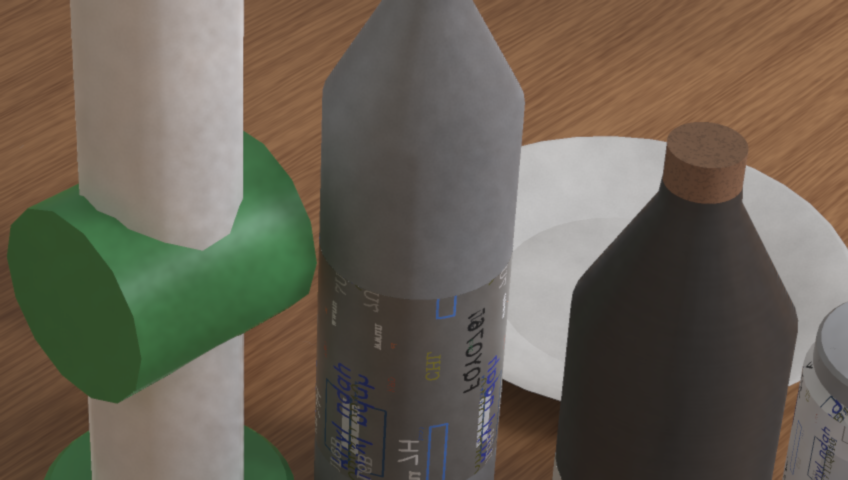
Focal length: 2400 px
pixel x=562, y=174 z distance from camera: 4.5 feet
pixel x=569, y=25 camera range: 5.0 feet
pixel x=654, y=257 depth: 2.9 feet
pixel x=132, y=422 z distance from camera: 3.5 feet
camera depth of pixel x=633, y=463: 3.0 feet
point-to-point distance pixel x=533, y=9–pixel x=132, y=422: 1.9 feet
